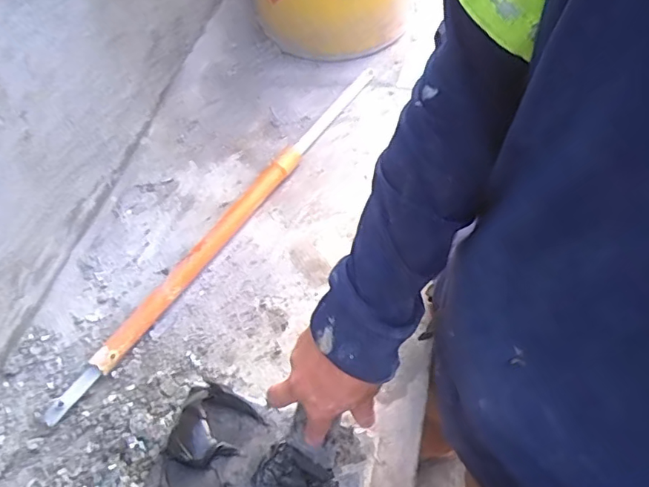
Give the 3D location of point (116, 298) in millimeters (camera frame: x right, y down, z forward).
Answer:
(-254, 66, 641)

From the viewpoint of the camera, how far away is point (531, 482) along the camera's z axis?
361mm

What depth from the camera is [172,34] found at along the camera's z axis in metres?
0.80

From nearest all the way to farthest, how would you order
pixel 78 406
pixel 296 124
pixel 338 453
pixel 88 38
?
pixel 338 453 < pixel 78 406 < pixel 88 38 < pixel 296 124

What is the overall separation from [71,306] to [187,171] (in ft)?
0.79

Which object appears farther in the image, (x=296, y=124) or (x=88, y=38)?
(x=296, y=124)

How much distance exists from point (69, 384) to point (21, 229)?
0.18 meters

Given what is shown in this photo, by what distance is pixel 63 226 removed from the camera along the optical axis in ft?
2.08

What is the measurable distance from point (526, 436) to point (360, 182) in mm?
445

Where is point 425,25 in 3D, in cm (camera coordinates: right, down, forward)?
(18.3, -39.5, 95.6)

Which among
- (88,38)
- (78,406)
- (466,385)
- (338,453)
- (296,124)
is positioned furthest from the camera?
(296,124)

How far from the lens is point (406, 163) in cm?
37.9

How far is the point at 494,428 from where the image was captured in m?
0.36

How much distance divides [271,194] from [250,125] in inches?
5.66

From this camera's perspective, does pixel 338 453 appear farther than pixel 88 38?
No

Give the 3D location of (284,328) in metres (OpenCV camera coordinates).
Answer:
(-0.046, 0.098, 0.607)

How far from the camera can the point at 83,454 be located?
539 millimetres

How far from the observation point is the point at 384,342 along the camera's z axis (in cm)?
38.5

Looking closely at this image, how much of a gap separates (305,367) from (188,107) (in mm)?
544

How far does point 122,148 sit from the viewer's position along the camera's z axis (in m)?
0.72

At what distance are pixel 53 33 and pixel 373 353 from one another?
484mm

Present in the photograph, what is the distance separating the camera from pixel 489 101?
1.116ft

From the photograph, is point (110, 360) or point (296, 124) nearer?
point (110, 360)
